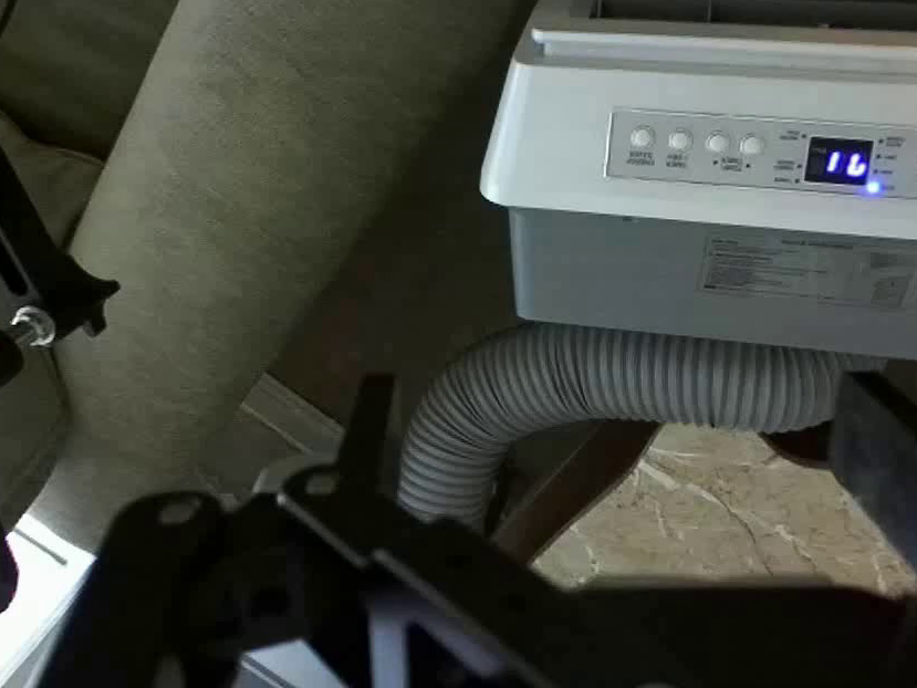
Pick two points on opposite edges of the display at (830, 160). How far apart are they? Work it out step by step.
True span ≈ 4.1 cm
Edge pixels: (807, 159), (869, 163)
Span in the image = √((869 - 807)² + (163 - 159)²) = 62 px
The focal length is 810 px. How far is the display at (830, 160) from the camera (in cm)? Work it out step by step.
Depth = focal length · true span / span in the image = 810 · 4.1 / 62 = 53.6 cm
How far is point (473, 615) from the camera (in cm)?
8.2
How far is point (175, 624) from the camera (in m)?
0.088
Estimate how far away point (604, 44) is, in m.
0.573
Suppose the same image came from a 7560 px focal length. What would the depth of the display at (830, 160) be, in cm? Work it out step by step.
Depth = focal length · true span / span in the image = 7560 · 4.1 / 62 = 499.9 cm
